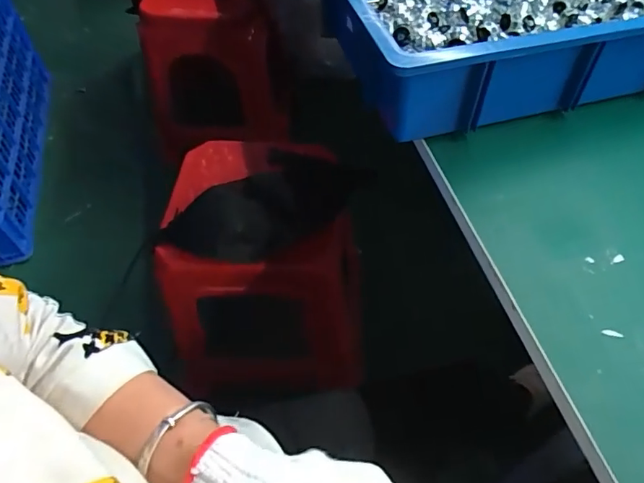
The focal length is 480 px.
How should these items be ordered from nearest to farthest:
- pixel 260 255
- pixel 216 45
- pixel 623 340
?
pixel 623 340 → pixel 260 255 → pixel 216 45

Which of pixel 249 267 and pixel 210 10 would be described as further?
pixel 210 10

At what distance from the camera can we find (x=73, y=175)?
1.799m

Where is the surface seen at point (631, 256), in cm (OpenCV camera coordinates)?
(27.5, 1.4, 40.5)

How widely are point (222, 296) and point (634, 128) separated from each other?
0.629 m

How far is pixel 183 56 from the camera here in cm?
131.8

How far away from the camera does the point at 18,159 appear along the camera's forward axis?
5.016ft

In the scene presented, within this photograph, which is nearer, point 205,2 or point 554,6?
point 554,6

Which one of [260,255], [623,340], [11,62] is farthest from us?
[11,62]

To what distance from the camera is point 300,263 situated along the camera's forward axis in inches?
29.15

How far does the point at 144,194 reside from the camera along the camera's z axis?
1.726 meters

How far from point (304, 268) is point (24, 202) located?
3.685 feet

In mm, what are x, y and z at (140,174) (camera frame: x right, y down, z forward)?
(-624, -245, 1766)

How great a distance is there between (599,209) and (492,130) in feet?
0.451

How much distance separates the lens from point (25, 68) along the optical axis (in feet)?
6.037

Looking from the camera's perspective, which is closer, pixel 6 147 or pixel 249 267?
pixel 249 267

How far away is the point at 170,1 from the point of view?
143.0 cm

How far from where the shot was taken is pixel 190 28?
4.133 feet

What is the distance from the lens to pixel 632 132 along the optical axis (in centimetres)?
50.4

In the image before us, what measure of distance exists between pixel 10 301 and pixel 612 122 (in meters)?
0.581

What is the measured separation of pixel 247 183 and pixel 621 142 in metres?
0.525

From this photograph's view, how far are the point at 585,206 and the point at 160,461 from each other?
0.395m

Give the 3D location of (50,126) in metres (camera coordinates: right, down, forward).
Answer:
(-0.981, -0.433, 1.870)
